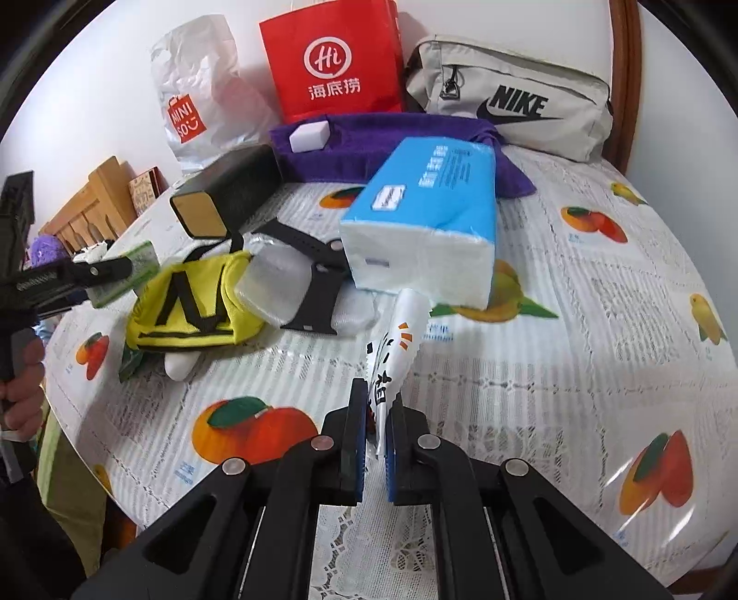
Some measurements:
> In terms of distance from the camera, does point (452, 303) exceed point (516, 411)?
Yes
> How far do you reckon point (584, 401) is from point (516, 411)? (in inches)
1.7
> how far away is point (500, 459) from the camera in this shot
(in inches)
4.5
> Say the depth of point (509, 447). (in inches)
4.6
